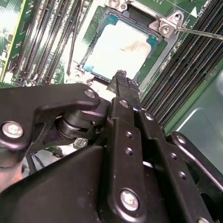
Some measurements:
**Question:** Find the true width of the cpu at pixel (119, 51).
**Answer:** 4.3 cm

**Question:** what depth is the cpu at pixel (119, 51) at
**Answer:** 19.1 cm

